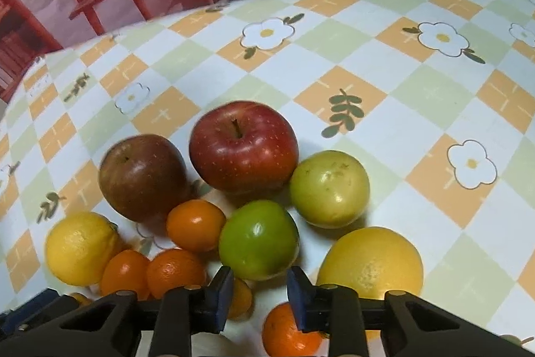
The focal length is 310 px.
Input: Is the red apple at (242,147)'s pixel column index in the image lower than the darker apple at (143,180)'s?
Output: no
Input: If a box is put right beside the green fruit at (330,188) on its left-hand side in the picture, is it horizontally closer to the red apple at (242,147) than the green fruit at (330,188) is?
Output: yes
